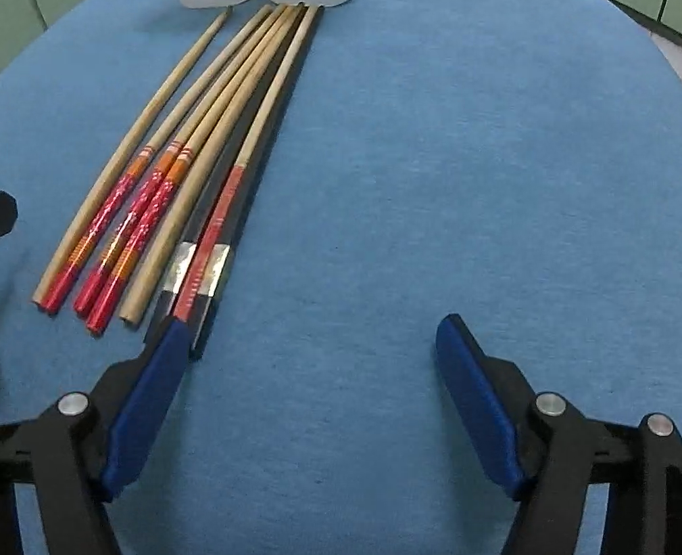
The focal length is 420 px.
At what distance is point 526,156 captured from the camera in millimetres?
168

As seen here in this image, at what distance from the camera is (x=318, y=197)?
0.16 m

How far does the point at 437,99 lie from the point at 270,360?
147 millimetres

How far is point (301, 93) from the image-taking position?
194mm

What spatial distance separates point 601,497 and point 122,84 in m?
0.31

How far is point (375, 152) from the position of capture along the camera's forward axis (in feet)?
0.56

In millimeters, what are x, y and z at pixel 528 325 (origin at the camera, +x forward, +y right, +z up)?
(130, 64, -18)

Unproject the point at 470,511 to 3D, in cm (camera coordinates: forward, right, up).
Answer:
(10.3, 3.8, -6.9)

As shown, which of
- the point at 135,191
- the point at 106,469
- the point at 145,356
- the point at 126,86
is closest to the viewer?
the point at 106,469

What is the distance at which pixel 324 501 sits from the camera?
0.351 feet

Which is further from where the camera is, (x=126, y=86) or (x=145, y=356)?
(x=126, y=86)

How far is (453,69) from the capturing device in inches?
7.96

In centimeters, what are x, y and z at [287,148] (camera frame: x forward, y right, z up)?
(17.4, -2.3, 5.6)

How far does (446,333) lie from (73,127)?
0.735ft

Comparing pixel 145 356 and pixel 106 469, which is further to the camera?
pixel 145 356

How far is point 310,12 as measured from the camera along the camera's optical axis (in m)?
0.23

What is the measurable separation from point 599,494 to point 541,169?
0.13 m

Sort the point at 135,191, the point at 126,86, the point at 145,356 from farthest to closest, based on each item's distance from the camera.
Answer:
the point at 126,86 > the point at 135,191 > the point at 145,356

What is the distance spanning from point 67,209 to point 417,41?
21.6 centimetres

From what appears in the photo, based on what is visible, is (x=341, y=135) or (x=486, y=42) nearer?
(x=341, y=135)

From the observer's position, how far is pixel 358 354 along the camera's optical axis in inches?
5.08

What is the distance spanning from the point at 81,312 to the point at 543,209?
185 mm

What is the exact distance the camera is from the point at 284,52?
21.1 centimetres
